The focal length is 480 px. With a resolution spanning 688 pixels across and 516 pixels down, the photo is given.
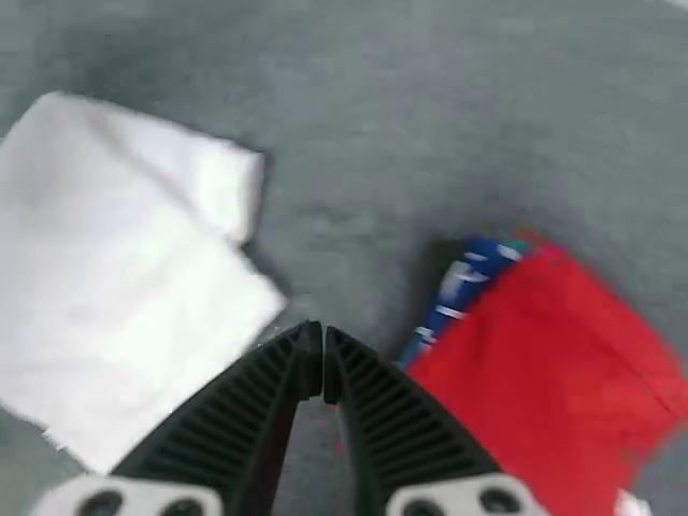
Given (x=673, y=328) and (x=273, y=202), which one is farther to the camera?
(x=673, y=328)

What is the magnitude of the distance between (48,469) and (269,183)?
0.215 meters

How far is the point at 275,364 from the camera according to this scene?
115 mm

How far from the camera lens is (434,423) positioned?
0.095m

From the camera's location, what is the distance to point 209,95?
0.322m

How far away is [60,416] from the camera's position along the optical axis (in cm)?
28.5

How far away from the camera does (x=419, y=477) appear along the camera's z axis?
82 millimetres

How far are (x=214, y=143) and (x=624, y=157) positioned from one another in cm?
31.3

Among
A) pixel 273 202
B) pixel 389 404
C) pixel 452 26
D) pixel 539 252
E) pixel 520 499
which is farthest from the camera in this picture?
pixel 452 26

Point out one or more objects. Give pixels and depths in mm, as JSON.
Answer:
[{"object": "red shirt", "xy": [548, 366], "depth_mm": 278}, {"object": "blue shirt", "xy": [457, 290], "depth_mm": 299}]

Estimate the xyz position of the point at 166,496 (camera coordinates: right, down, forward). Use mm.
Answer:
(-27, 34, 70)

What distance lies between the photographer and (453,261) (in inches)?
13.62

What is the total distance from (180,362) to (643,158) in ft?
1.245

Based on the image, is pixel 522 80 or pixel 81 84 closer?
pixel 81 84

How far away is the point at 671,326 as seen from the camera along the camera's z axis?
1.247 ft

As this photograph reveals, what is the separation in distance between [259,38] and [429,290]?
0.688 feet

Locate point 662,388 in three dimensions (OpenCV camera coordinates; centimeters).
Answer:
(17.5, 7.4, 27.5)

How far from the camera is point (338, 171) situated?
0.336m
